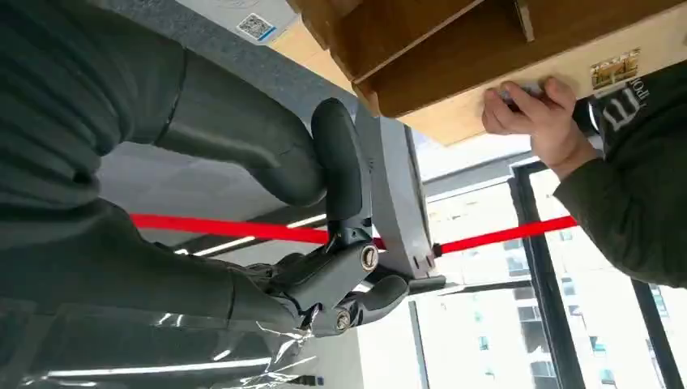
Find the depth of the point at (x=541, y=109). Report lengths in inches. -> The point at (x=541, y=109) has a depth from the camera of 19.7 inches.
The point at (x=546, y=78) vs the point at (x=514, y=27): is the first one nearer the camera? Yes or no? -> no
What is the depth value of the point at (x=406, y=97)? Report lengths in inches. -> The photo places the point at (x=406, y=97) at a depth of 9.2 inches.
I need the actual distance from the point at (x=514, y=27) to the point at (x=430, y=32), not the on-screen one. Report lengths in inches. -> Straight-line distance, the point at (x=514, y=27) to the point at (x=430, y=32): 2.0 inches.
